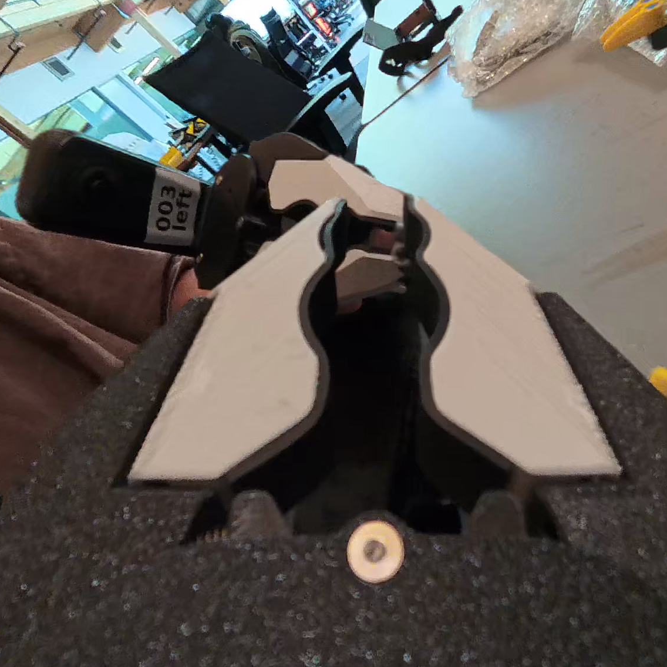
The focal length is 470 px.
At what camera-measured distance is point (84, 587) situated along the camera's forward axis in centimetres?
6.1

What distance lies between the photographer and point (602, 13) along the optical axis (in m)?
0.301

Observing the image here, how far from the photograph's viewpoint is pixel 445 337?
84mm

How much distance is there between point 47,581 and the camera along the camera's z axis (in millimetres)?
62

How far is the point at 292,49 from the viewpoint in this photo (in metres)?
3.905

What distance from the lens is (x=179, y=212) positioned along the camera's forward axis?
256 mm

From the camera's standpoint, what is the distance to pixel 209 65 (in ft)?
4.151

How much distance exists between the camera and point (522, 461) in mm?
66

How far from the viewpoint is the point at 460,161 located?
39.7 cm

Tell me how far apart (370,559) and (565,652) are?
0.020 meters

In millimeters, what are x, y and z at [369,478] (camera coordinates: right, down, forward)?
(19, 65, 239)

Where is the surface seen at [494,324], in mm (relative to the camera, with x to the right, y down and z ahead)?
(30, -3, 86)

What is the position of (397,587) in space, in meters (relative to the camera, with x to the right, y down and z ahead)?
(0.007, 0.025, 0.054)

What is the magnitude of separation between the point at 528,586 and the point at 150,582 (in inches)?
1.54

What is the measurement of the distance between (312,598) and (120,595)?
0.064 ft
